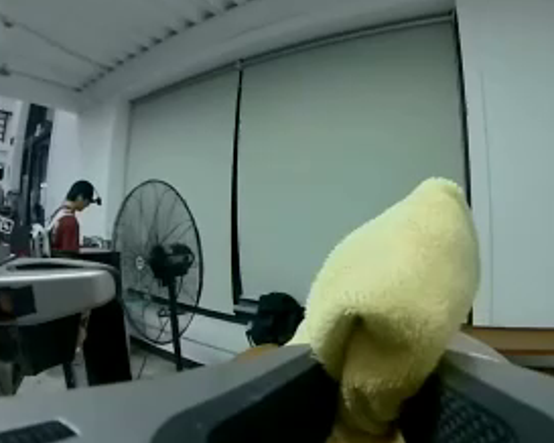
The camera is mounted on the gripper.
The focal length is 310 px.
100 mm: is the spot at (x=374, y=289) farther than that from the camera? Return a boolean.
false
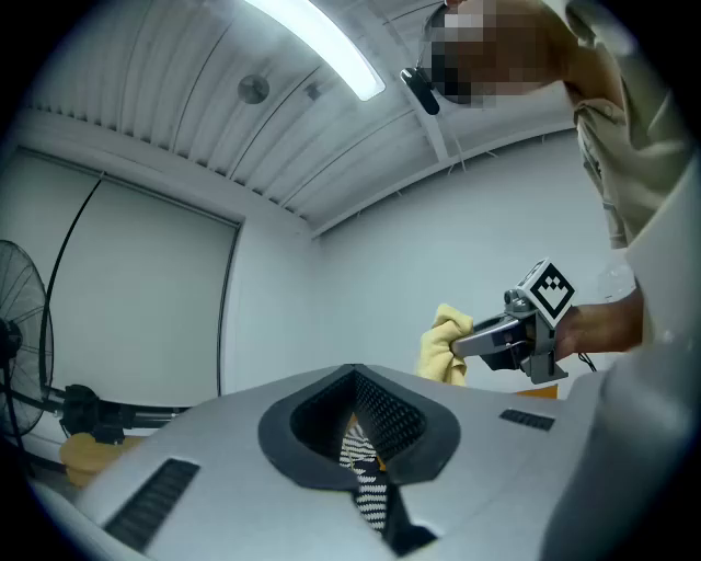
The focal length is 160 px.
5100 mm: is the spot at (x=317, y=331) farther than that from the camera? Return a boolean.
false
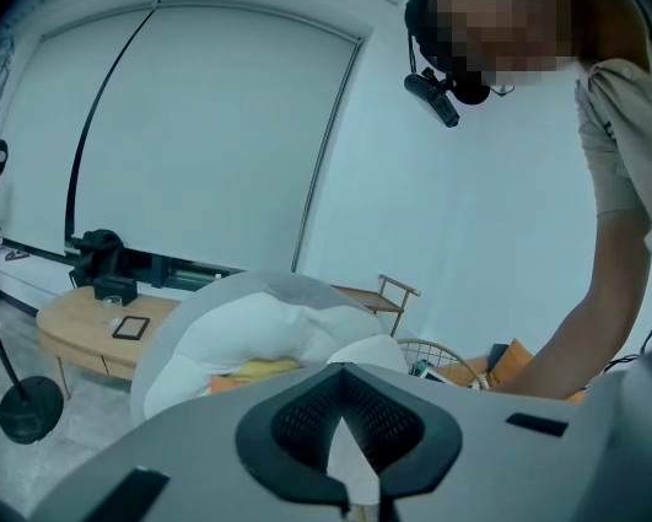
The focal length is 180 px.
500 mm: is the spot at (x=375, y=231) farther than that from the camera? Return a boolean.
true
